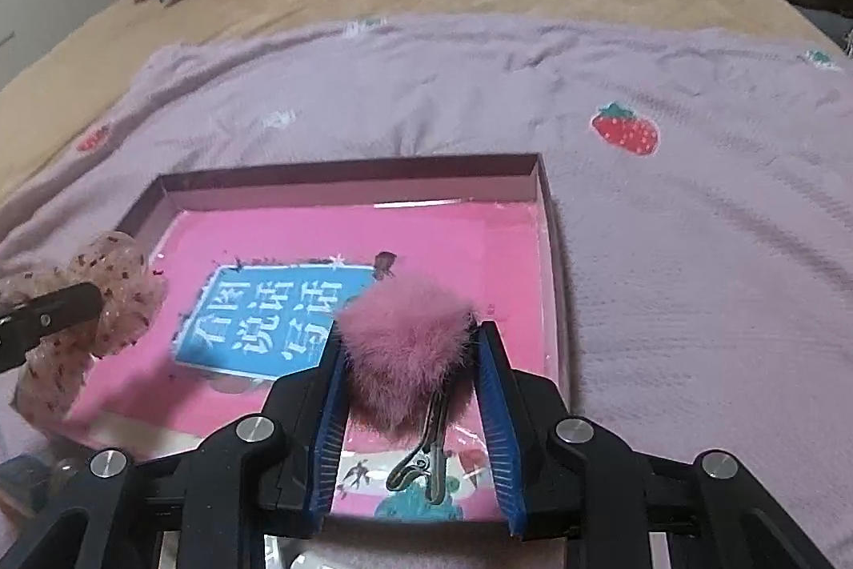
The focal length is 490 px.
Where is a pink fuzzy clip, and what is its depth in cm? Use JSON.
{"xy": [406, 330], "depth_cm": 11.7}
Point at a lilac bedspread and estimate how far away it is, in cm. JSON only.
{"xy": [793, 287], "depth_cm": 22.8}
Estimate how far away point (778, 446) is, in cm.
16.7
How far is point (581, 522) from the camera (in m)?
0.059
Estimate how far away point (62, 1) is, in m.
1.947
